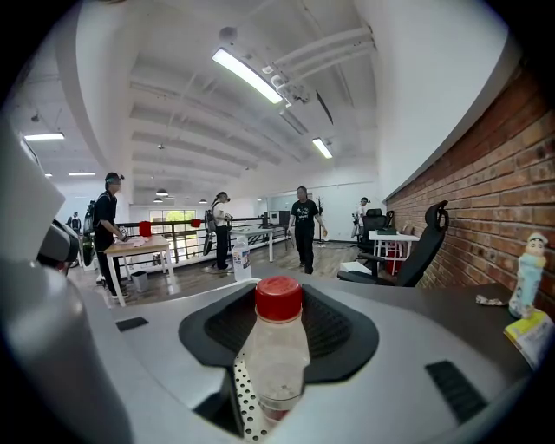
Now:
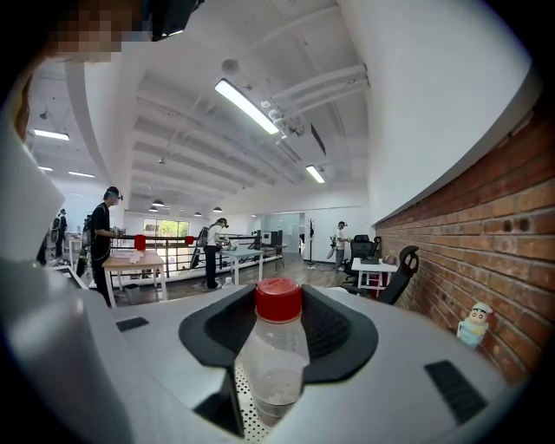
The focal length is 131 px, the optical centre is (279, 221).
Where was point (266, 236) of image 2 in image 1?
[274, 216]
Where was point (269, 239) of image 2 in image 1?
[277, 219]
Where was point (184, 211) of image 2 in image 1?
[189, 199]
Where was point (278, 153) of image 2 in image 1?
[282, 127]
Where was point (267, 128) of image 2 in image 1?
[270, 97]
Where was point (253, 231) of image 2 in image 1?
[260, 214]
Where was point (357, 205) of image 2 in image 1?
[367, 181]
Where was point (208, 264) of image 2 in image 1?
[218, 246]
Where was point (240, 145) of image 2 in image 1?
[241, 122]
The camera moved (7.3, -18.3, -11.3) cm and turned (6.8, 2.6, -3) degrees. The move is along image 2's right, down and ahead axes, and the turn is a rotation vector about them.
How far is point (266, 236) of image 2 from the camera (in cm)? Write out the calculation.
In image 1: (274, 216)
Lens distortion: small
With the camera's turn undone = (274, 216) rotated by (-6.8, -2.6, 3) degrees = (268, 231)
Shift in y = 231 - 236 = -5 px, too small to triangulate
Depth ≈ 433.9 cm
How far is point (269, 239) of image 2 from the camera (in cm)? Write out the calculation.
In image 1: (277, 219)
Lens distortion: small
With the camera's turn undone = (277, 219) rotated by (-6.8, -2.6, 3) degrees = (271, 234)
Shift in y = 234 - 239 = -5 px, too small to triangulate
Depth ≈ 425.9 cm
